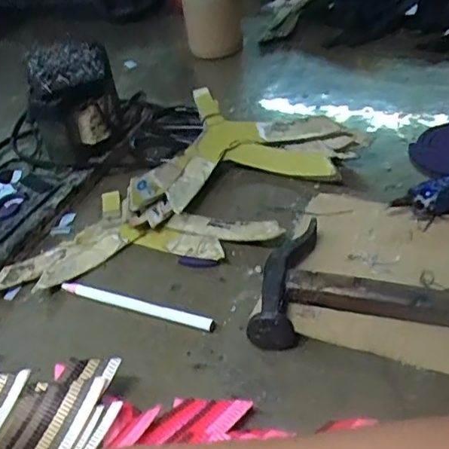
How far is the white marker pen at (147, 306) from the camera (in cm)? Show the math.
Edges: (62, 285), (215, 327)
Actual span across the view ≈ 12.5 cm
Span in pixels = √((215 - 62)² + (327 - 285)²) = 159 px
Focal length ≈ 560 px
Depth = focal length · actual span / span in pixels = 560 · 12.5 / 159 = 44.0 cm
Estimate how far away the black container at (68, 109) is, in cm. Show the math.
Edges: (74, 40), (74, 164)
Actual span across the view ≈ 12.7 cm
Span in pixels = 164 - 40 = 124 px
Depth = focal length · actual span / span in pixels = 560 · 12.7 / 124 = 57.4 cm
